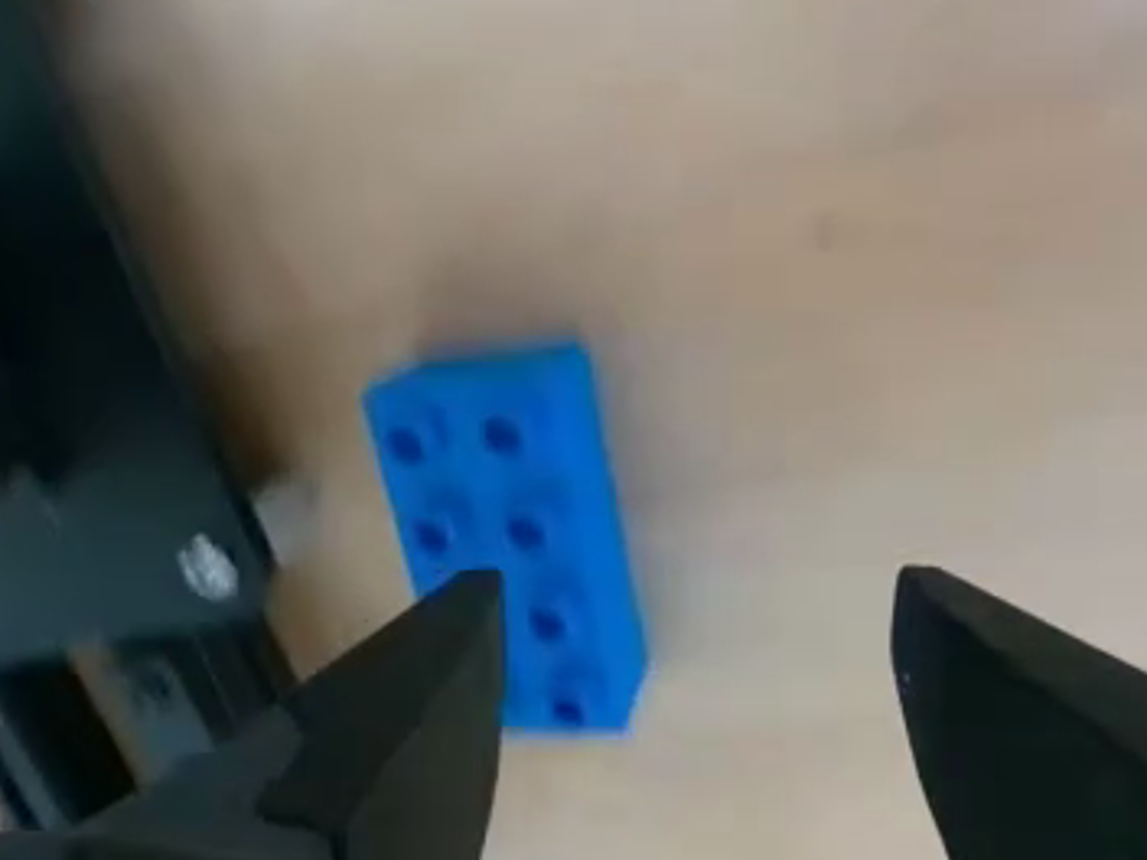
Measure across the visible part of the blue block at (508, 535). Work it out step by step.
Actual span ≈ 6.6 cm
Edge pixels: (472, 353), (548, 730)
Apparent span = √((548 − 472)² + (730 − 353)²) = 385 px
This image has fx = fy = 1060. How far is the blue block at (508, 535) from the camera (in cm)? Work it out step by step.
Depth = focal length × actual span ÷ apparent span = 1060 × 6.6 ÷ 385 = 18.2 cm
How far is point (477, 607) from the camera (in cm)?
9.4
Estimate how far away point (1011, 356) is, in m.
0.154
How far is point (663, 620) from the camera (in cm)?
19.4
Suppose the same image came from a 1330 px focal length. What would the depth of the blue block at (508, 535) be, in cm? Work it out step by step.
Depth = focal length × actual span ÷ apparent span = 1330 × 6.6 ÷ 385 = 22.8 cm
